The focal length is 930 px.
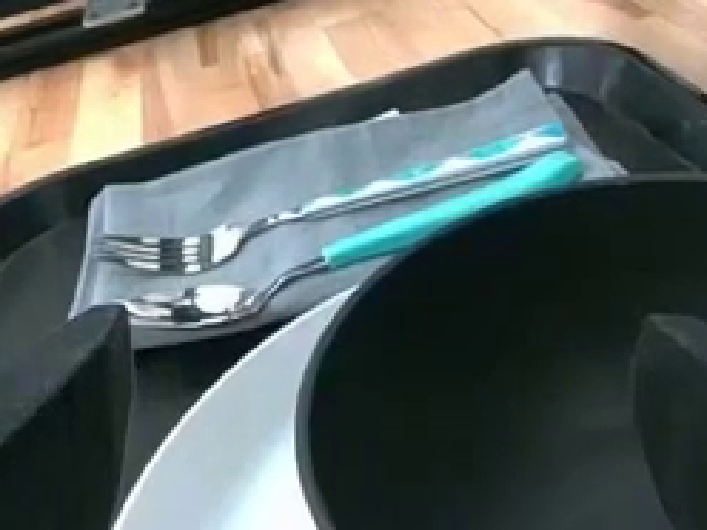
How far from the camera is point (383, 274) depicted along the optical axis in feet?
0.758

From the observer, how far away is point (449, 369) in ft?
0.802

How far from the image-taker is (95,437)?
9.0cm

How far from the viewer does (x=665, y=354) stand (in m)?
0.099

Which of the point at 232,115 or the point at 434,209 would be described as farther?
the point at 232,115

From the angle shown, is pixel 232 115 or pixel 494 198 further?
pixel 232 115

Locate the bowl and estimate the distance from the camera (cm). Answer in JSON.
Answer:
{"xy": [491, 420], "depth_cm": 25.3}

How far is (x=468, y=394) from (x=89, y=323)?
0.165 metres

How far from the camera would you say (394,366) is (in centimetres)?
23.2

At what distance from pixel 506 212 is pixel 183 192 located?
239 mm

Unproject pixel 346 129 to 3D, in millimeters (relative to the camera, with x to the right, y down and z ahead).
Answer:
(-4, -68, 459)

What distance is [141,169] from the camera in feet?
1.574

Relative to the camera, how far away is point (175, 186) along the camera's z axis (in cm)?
45.2

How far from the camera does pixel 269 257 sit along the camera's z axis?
385mm

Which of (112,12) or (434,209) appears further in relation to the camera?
(112,12)

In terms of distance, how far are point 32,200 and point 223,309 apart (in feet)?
0.529

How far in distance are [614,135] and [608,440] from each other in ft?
0.705

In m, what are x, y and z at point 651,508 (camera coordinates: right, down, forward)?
(0.077, 0.063, 0.251)
